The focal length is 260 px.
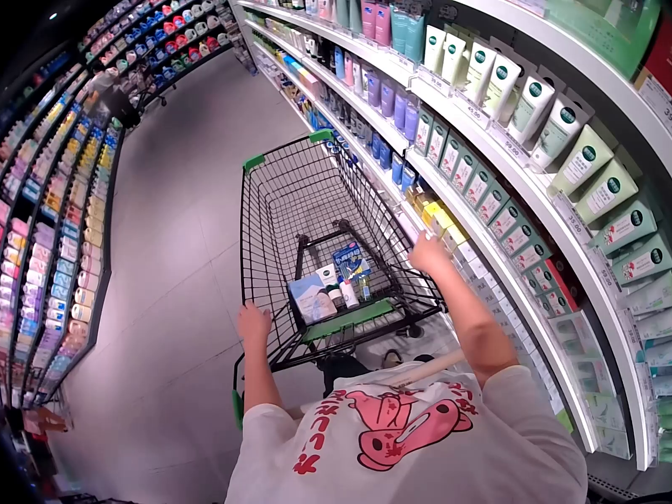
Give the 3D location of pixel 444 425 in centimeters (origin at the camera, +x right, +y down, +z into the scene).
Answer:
(11.8, 19.6, 22.4)

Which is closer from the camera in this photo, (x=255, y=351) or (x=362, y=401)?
(x=362, y=401)

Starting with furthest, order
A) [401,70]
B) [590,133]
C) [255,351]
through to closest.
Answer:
[401,70] → [255,351] → [590,133]

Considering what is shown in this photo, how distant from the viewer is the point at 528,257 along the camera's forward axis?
18.80 inches

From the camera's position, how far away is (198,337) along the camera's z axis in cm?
145.7

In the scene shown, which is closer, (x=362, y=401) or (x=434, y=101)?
(x=362, y=401)

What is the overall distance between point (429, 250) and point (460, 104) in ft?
1.038

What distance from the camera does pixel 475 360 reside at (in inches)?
13.18

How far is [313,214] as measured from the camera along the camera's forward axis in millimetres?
1108

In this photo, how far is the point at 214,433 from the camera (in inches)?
56.54

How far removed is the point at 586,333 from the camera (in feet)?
1.117

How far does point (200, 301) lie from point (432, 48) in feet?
5.686

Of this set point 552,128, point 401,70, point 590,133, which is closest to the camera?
point 590,133

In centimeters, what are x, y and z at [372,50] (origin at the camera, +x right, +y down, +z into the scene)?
(9.1, -58.5, 57.6)

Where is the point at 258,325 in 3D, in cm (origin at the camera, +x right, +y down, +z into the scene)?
(-16.3, 15.0, 50.4)

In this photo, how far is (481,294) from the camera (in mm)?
793

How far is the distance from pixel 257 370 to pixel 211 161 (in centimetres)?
216.0

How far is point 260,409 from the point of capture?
352mm

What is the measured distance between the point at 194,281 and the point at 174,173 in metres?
1.305

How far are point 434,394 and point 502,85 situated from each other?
54.0 centimetres

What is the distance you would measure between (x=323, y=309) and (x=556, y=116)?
0.896 meters

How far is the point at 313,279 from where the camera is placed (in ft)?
3.277
